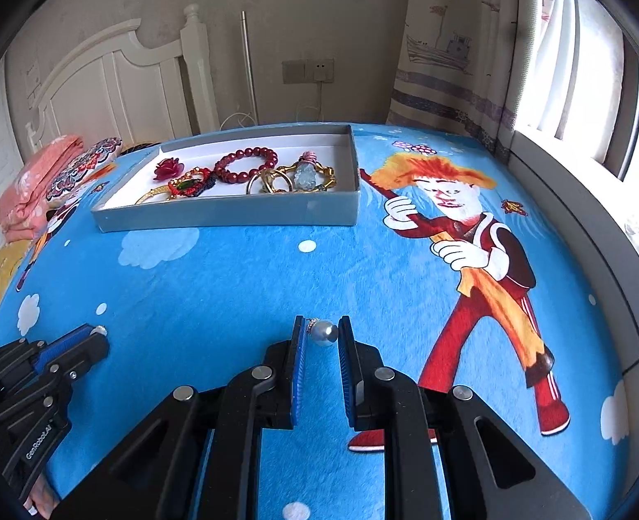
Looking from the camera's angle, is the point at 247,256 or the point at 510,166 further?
the point at 510,166

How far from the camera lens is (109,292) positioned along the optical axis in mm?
160

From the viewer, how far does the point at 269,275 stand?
16.9 centimetres

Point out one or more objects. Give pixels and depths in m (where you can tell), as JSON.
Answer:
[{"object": "grey shallow box", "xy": [224, 218], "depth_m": 0.199}, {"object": "window ledge", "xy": [574, 221]}, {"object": "pale pendant", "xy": [305, 175], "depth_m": 0.230}, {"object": "red bead bracelet", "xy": [246, 162]}]

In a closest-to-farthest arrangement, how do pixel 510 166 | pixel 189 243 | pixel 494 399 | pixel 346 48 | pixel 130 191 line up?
pixel 494 399, pixel 189 243, pixel 130 191, pixel 510 166, pixel 346 48

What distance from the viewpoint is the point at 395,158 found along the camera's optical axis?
0.28 metres

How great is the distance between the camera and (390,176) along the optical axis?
0.834 feet

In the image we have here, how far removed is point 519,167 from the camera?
0.27 m

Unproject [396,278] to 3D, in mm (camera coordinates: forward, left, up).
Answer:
(163, -51, -12)

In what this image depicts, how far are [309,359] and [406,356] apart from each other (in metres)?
0.05

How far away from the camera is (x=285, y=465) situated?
0.09 m

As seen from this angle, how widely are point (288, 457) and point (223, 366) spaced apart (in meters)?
0.06

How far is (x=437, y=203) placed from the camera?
0.22 m

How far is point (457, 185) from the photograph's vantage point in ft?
0.81

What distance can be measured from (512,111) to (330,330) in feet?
1.28

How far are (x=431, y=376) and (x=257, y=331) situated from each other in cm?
10.1

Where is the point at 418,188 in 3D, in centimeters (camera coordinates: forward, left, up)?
(23.6, -9.9, 7.3)

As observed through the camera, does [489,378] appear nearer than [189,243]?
Yes
